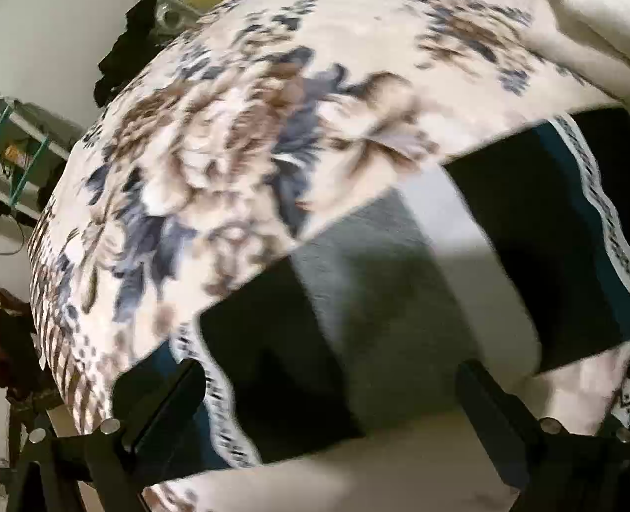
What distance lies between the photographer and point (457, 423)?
126 millimetres

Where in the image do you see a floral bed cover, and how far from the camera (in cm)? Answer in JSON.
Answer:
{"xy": [236, 144], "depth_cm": 22.5}

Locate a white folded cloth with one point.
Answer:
(623,30)

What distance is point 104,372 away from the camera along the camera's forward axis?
20.1 centimetres

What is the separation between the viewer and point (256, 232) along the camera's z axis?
0.627ft

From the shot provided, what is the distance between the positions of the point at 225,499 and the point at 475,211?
234 mm

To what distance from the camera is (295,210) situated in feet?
0.614

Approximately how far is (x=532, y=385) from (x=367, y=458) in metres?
0.097

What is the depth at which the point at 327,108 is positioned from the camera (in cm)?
20.9

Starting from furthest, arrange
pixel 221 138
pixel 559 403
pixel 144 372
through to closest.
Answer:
pixel 221 138
pixel 144 372
pixel 559 403

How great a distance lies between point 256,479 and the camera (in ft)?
0.474

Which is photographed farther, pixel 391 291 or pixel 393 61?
pixel 393 61

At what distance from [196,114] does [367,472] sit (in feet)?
1.057

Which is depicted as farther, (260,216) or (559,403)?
(260,216)

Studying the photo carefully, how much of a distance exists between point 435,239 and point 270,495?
0.177 meters

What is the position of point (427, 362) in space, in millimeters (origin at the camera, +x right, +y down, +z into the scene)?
(52, 49, 128)

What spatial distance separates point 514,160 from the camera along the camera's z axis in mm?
145

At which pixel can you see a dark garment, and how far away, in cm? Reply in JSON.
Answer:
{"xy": [133, 45], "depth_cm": 75.4}

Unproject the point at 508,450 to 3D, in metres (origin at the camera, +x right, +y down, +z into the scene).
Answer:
(0.057, 0.057, 0.062)

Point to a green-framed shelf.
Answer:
(4, 154)

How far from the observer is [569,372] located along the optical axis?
0.362 ft
